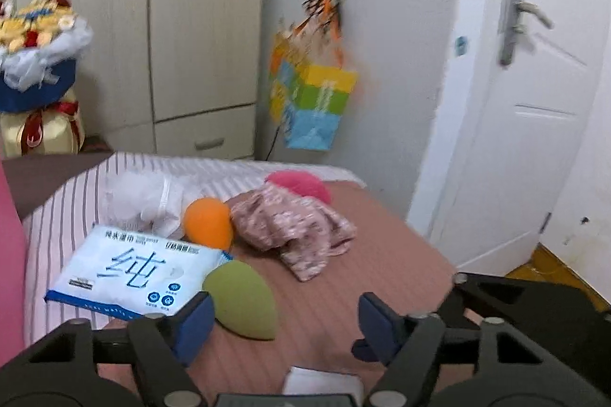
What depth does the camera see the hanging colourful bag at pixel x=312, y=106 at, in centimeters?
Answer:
68.7 centimeters
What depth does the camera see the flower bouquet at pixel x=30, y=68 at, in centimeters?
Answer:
44.2 centimeters
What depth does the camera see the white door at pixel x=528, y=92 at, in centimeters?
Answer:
64.2 centimeters
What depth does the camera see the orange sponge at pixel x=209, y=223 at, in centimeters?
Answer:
26.2 centimeters
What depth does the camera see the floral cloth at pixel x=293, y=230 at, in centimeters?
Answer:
24.0 centimeters
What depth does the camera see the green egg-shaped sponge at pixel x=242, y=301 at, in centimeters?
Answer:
20.9 centimeters
